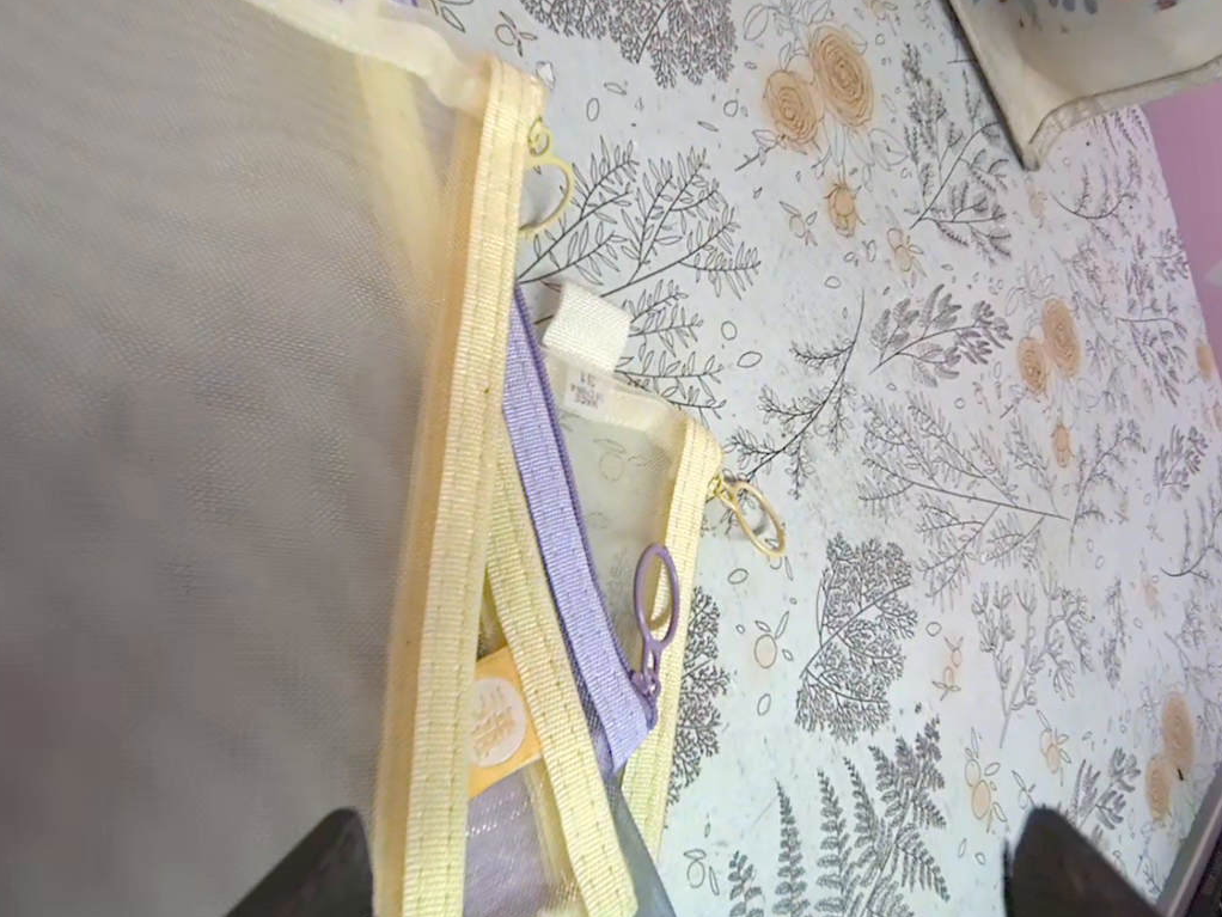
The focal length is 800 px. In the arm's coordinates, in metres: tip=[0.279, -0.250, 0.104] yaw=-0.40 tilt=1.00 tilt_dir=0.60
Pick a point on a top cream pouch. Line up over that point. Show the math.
Top cream pouch: pixel (17, 263)
Where the gripper would land: (465, 781)
Error right in the image ≈ -0.078 m
Error up in the image ≈ 0.080 m
Image right, in the arm's axes = (cos(yaw), sin(yaw)) = (cos(-0.40), sin(-0.40)) = (0.921, -0.389)
Image up, in the arm's axes = (-sin(yaw), cos(yaw)) = (0.389, 0.921)
Move = error right × image right + error up × image up = -0.078 × (0.921, -0.389) + 0.080 × (0.389, 0.921) = (-0.041, 0.104) m
Goal = tip + move = (0.279, -0.250) + (-0.041, 0.104) = (0.238, -0.146) m
Length of the move = √((-0.041)² + 0.104²) = 0.112 m
Lined up already (within 0.02 m)? 0.112 ≥ 0.02, so no
